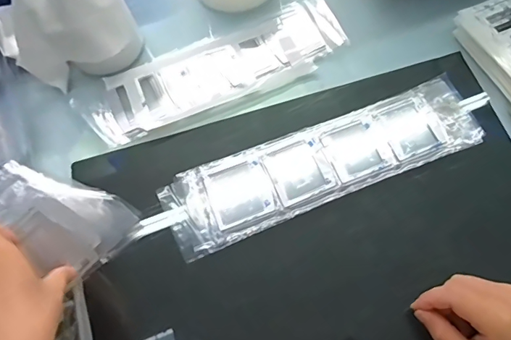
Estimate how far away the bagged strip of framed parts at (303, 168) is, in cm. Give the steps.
Edge pixels: (172, 228), (485, 99)
True size ≈ 35.8 cm
Apparent size = √((485 − 172)² + (228 − 99)²) = 339 px
Focal length ≈ 440 px
Distance = focal length × true size ÷ apparent size = 440 × 35.8 ÷ 339 = 46.5 cm
